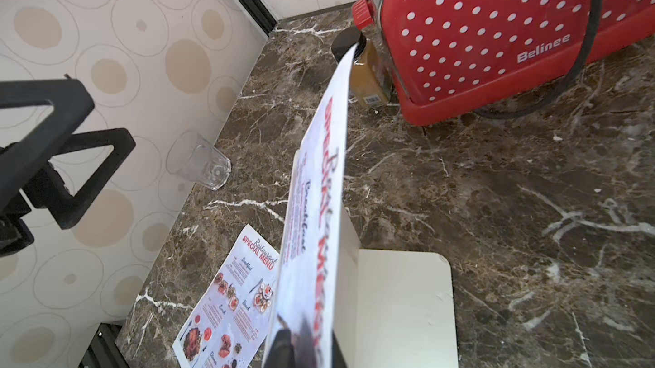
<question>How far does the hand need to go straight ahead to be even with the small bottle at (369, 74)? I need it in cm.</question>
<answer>33.7 centimeters</answer>
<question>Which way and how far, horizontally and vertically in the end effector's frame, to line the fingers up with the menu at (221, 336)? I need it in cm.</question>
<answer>11.6 centimeters to the left, then 29.6 centimeters down</answer>
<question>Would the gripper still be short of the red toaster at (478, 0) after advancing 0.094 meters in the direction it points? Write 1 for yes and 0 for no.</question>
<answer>1</answer>
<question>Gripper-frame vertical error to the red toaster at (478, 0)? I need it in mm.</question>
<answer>93 millimeters up</answer>
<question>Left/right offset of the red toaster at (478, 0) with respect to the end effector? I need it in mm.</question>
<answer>143 millimeters to the right</answer>
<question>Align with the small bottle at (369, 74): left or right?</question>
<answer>right</answer>
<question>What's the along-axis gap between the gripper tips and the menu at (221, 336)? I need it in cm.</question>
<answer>22.0 centimeters</answer>
